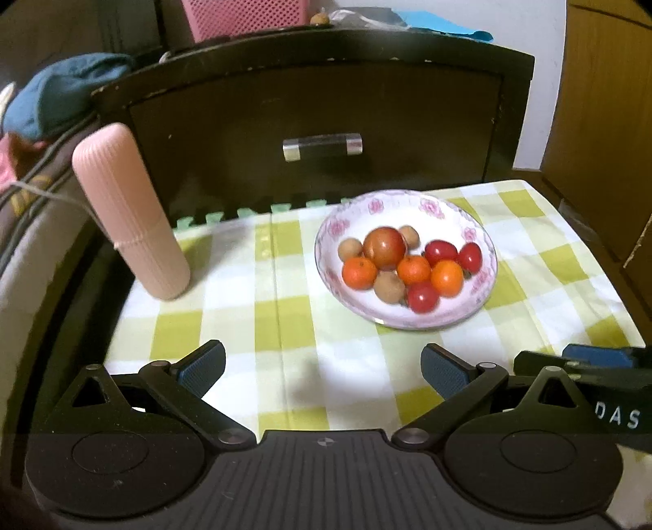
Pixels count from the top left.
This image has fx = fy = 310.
If the photo is cropped starting at the lower edge, would the metal handle be removed before the large red tomato at pixel (385, 248)?
a: no b: yes
Answer: a
If a sideways scanning beam hits the metal handle after the pink ribbed cylinder at pixel (130, 212), is it travelling toward the right or left?
a: left b: right
Answer: b
If the pink ribbed cylinder at pixel (130, 212) were pushed sideways until it fit snugly against the metal handle, which way would it travel in the photo, left or right?
a: left b: right
Answer: b
If you convert top-origin pixel y to y-up coordinates using y' = height - y, which has the smaller y', the large red tomato at pixel (385, 248) or the metal handle?
a: the metal handle b: the large red tomato
Answer: b
